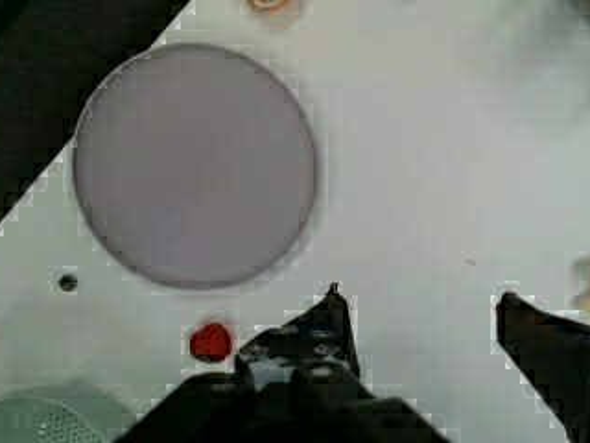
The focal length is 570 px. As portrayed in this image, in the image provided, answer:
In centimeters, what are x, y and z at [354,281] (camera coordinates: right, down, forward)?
(5.9, 5.9, 55.7)

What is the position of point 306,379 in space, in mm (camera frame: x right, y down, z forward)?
(2, 30, 107)

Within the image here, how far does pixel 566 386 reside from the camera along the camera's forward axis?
0.457 feet

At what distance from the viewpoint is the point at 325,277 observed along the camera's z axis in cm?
55.6

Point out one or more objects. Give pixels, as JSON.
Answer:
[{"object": "white bench", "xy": [450, 167]}]

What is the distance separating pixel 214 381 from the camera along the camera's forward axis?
0.11 metres

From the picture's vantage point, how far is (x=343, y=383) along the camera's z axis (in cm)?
10.8

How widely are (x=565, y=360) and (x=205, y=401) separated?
9.2 centimetres

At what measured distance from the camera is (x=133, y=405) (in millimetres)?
549

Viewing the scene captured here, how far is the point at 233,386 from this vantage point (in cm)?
10.6

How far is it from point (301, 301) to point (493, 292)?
0.627ft

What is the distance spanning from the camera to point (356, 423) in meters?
0.08

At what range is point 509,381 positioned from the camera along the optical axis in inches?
22.06
